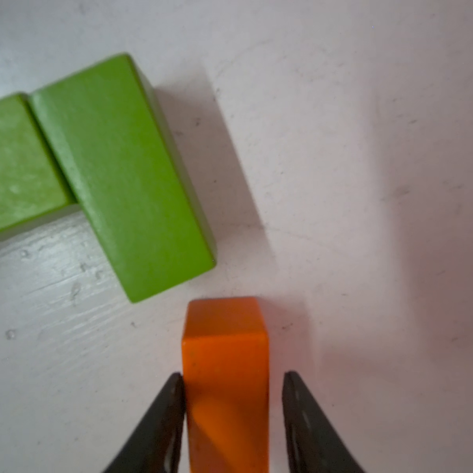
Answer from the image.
Exercise: find the lateral displacement from the fingertips to the orange block at column 226, row 368.
-> left by 0.5cm
